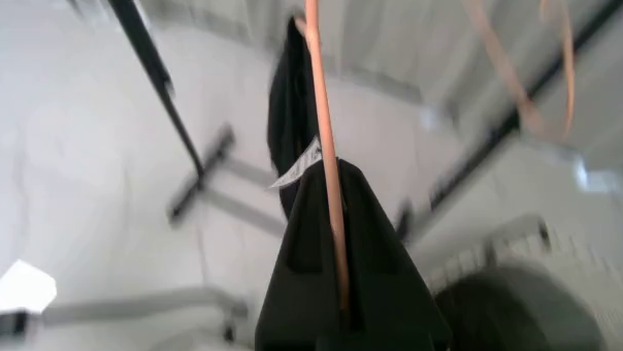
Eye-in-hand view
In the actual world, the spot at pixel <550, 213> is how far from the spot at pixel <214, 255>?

about 121.0 cm

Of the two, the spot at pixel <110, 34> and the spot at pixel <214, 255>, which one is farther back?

the spot at pixel <110, 34>

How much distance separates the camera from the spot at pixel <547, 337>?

about 87.8 cm

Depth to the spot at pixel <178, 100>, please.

about 136.0 cm

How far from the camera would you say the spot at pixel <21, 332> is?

about 94.3 cm

